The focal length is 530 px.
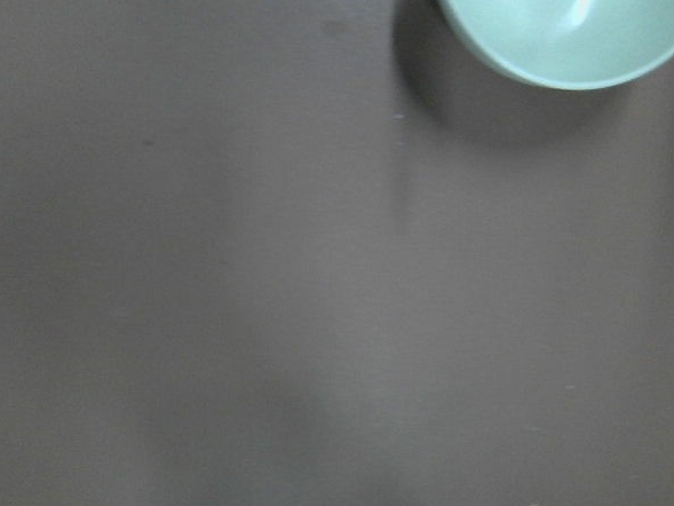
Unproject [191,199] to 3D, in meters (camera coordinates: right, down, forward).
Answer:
(-0.077, -0.028, 0.282)

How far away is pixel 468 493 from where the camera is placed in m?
0.318

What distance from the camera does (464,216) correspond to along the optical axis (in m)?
0.292

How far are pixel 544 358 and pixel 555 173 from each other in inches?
4.22

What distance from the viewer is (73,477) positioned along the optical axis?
303mm

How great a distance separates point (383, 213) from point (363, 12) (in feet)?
0.344

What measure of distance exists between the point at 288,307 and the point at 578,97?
19.5 cm

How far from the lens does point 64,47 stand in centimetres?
26.8

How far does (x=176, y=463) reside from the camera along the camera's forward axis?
0.305 m

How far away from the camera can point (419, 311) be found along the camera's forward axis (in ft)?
0.980

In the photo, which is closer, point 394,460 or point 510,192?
point 510,192

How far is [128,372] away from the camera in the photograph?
29.5 cm

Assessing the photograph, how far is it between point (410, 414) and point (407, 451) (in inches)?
0.90

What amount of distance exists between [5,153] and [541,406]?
327 mm

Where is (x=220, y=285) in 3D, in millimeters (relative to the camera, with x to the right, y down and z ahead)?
(-64, 18, 290)

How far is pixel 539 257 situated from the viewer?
0.976 feet

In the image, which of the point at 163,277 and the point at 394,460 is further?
the point at 394,460

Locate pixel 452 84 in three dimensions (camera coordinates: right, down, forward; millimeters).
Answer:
(62, -90, 280)

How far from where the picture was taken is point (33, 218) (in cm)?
28.0

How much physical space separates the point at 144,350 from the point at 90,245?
64mm
